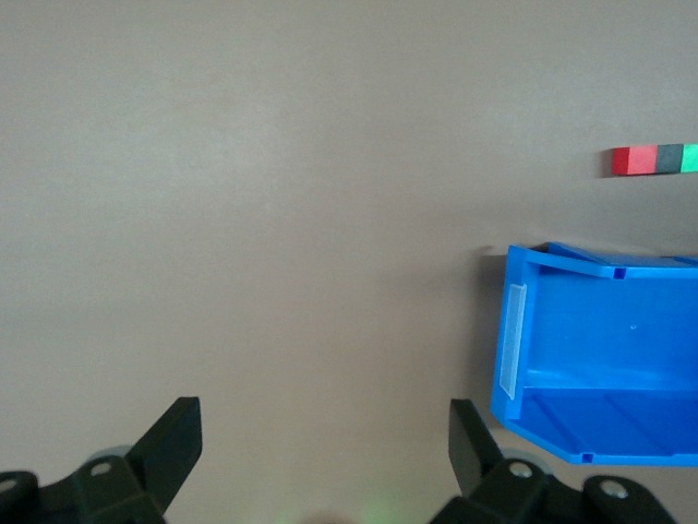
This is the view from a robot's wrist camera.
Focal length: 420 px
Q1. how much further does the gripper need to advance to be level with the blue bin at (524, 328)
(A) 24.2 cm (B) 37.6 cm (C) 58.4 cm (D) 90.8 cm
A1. B

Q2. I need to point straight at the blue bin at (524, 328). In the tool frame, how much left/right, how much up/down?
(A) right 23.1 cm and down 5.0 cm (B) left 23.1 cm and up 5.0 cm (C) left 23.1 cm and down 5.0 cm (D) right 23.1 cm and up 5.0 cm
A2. A

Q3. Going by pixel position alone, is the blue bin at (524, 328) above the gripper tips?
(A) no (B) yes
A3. B

